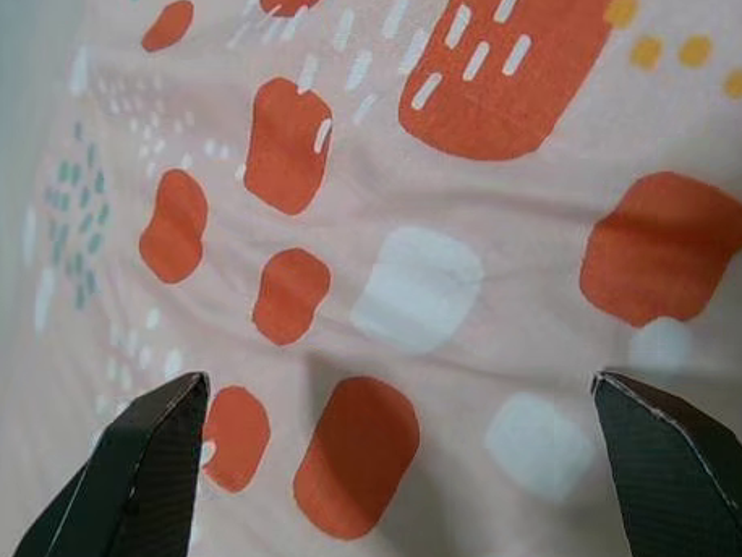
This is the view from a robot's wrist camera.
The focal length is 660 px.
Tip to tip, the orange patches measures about 3.6 cm.
